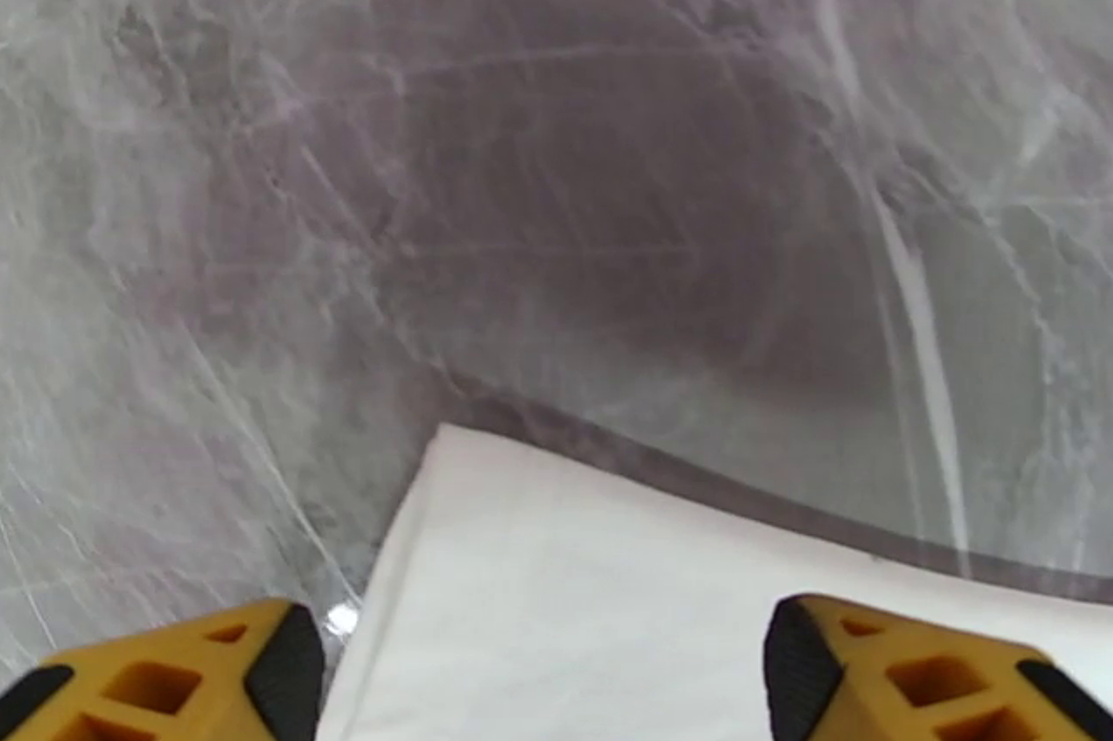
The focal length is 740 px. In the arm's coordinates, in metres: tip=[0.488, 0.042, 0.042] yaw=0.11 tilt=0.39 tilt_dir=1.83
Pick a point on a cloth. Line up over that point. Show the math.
Cloth: pixel (562, 628)
Spot straight below the gripper: (569, 531)
Error right in the image ≈ 0.000 m
Error up in the image ≈ -0.021 m
Image right, in the arm's axes = (cos(yaw), sin(yaw)) = (cos(0.11), sin(0.11)) = (0.994, 0.110)
Image up, in the arm's axes = (-sin(yaw), cos(yaw)) = (-0.110, 0.994)
Move = error right × image right + error up × image up = 0.000 × (0.994, 0.110) + (-0.021) × (-0.110, 0.994) = (0.002, -0.021) m
Target = tip + move = (0.488, 0.042) + (0.002, -0.021) = (0.490, 0.021) m
Distance to move = √(0.002² + (-0.021)²) = 0.021 m
Lined up to begin with (within 0.02 m)? 0.021 ≥ 0.02, so no
